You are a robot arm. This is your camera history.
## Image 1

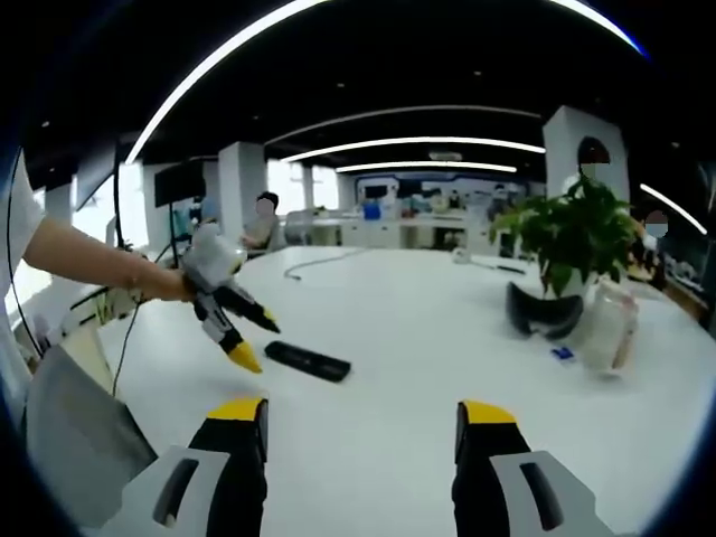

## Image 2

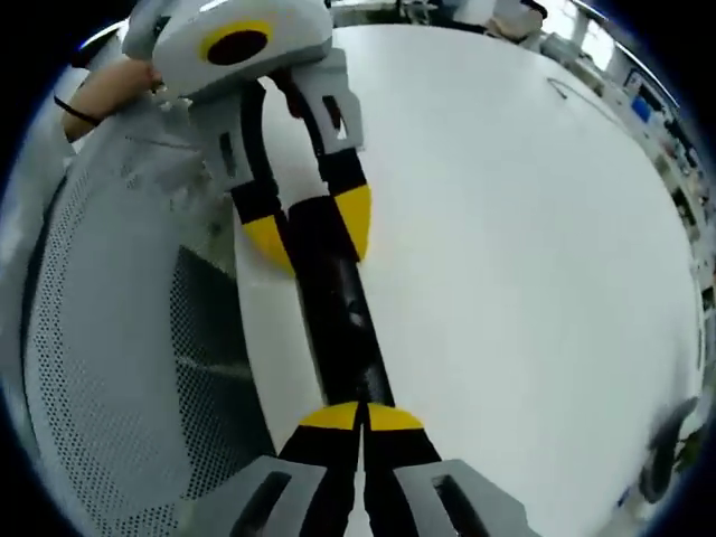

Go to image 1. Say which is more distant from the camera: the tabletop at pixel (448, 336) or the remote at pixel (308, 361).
the tabletop
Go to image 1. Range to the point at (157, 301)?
~63.8 cm
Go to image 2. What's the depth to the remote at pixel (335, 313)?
~13.5 cm
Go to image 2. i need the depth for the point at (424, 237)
~16.1 cm
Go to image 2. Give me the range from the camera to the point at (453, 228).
~16.1 cm
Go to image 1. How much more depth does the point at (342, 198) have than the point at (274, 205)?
~318.8 cm
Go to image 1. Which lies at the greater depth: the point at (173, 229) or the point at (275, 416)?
the point at (173, 229)
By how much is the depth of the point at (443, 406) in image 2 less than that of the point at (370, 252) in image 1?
99.1 cm
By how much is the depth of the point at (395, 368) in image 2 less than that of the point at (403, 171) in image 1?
512.3 cm
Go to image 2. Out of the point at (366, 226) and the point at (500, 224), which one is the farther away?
the point at (500, 224)
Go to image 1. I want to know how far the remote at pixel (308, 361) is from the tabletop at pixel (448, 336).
~24.9 cm
